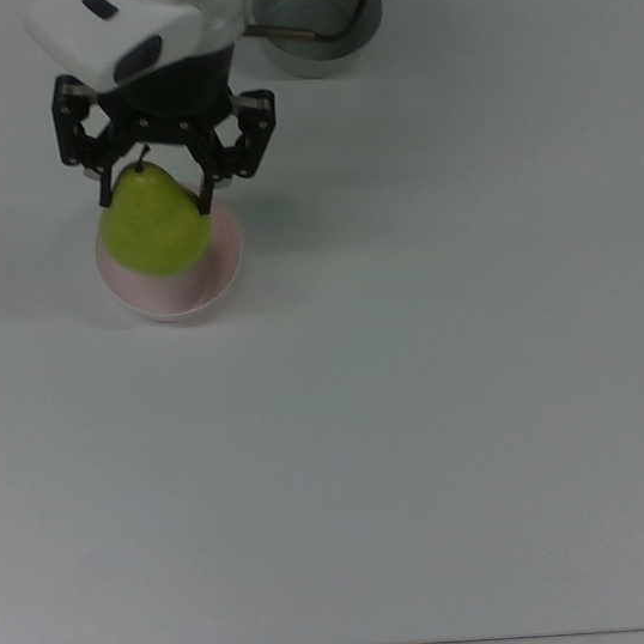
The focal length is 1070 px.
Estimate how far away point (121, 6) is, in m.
0.550
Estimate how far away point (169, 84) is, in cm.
60.5
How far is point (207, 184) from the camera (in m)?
0.716
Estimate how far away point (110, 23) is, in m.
0.547
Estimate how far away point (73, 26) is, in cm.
54.8
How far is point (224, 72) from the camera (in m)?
0.624
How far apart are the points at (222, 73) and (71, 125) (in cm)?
10.9
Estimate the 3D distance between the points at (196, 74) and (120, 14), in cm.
7.0
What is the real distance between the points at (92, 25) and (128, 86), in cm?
7.3
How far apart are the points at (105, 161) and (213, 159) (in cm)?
7.0
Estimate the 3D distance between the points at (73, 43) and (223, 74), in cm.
10.9
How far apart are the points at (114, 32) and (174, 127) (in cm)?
12.4
